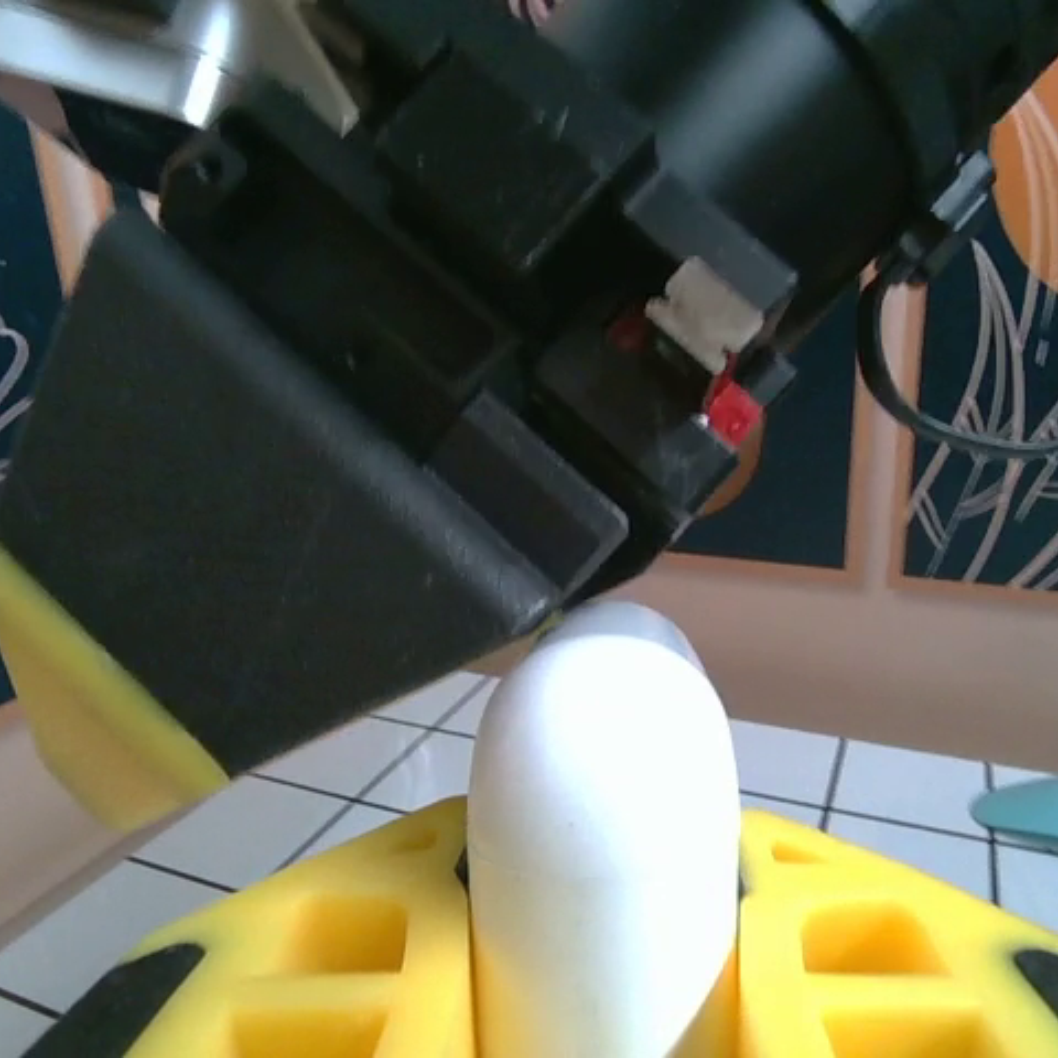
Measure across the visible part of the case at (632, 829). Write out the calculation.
Real size ≈ 2.0 cm
Opposite edges: (466, 829), (739, 829)
Size in the image = 739 - 466 = 273 px
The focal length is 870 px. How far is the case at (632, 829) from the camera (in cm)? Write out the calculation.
Depth = focal length × real size / size in the image = 870 × 2.0 / 273 = 6.4 cm
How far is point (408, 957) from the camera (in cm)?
6.1
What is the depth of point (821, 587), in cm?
69.2
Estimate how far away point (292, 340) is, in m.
0.09
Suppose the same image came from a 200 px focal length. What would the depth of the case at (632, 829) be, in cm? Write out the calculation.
Depth = focal length × real size / size in the image = 200 × 2.0 / 273 = 1.5 cm
